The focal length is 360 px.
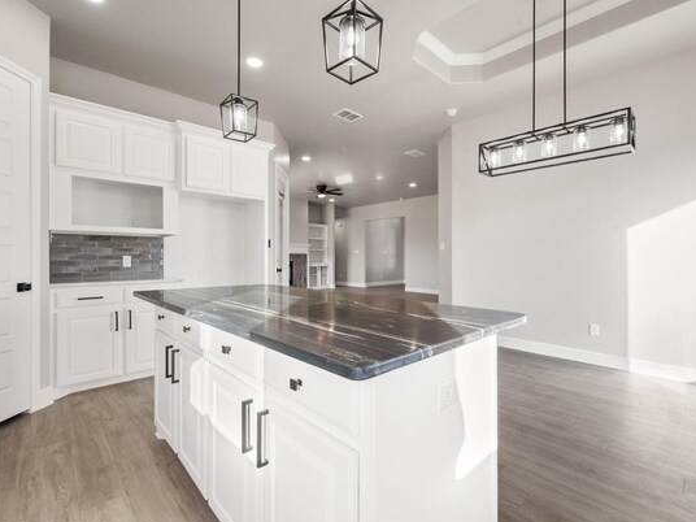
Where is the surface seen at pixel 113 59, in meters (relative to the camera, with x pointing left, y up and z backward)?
(2.20, 1.89, -3.27)

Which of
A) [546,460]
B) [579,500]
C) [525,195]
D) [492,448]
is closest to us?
[492,448]

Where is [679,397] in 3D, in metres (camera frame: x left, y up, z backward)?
(-2.70, -1.12, -3.09)

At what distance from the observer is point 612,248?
3.91m

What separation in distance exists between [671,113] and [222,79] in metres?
4.38

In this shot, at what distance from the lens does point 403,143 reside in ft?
19.4

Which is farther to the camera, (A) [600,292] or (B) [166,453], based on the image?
(A) [600,292]

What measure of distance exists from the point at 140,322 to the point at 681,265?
16.6 feet

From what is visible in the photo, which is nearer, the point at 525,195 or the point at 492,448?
the point at 492,448

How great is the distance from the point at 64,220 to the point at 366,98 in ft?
10.8

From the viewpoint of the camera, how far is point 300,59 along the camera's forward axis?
11.1 ft

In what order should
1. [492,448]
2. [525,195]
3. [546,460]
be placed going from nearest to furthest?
[492,448] < [546,460] < [525,195]

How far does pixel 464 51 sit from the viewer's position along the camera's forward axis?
3.80 m

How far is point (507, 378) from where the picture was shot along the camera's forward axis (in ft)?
11.5

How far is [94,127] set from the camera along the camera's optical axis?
3.09 m

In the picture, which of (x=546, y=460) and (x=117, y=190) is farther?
(x=117, y=190)

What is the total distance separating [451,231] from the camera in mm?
5134

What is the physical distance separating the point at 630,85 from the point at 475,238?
2.14 m

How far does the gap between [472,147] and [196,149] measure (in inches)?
136

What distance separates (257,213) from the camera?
4.43 metres

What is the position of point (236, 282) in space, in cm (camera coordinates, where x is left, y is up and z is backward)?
(145, -28, -458)

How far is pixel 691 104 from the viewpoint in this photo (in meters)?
3.50

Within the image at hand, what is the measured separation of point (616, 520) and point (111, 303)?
12.0 feet
